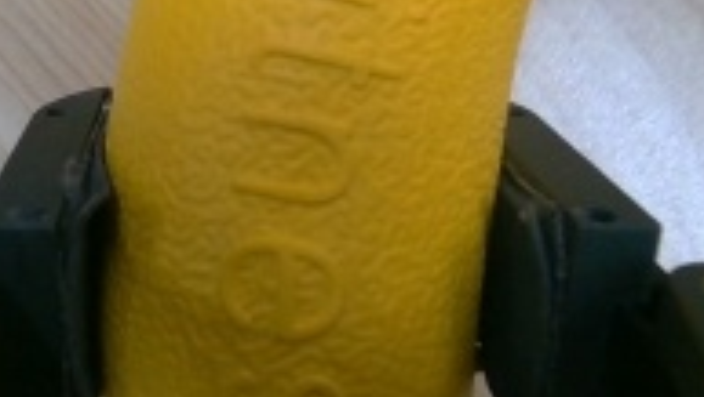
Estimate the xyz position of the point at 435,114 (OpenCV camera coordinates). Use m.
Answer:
(0.007, -0.007, 0.071)

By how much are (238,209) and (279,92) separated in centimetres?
1.1

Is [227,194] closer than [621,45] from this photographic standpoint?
Yes

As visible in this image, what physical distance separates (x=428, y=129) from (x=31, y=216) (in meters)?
0.036

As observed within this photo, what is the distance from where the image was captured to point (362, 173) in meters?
0.070

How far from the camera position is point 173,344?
0.074 meters

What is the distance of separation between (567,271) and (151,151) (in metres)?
0.038

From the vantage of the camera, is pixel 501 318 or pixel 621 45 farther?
pixel 621 45

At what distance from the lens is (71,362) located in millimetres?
73

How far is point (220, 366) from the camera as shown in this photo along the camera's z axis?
0.073 m

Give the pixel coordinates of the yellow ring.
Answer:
(333,89)

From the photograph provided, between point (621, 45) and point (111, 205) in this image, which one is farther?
point (621, 45)

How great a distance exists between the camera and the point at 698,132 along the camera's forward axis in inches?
5.85

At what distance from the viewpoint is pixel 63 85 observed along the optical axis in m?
0.155

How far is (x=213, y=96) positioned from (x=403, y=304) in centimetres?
2.5

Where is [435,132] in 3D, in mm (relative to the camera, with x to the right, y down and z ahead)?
(7, -6, 72)

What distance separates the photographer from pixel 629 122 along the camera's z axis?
0.489 ft

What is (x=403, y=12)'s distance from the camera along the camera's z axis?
67mm
